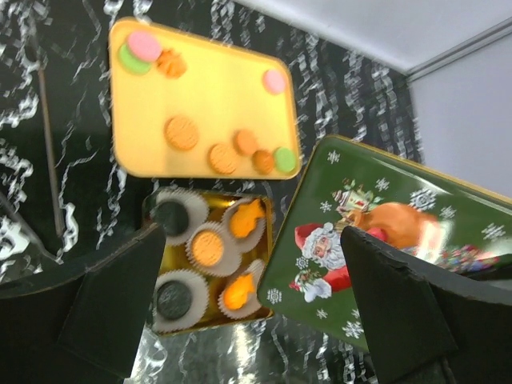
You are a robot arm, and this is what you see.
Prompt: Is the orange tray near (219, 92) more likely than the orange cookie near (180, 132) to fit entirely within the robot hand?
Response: no

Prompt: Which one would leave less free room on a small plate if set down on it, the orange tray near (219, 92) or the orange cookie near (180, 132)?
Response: the orange tray

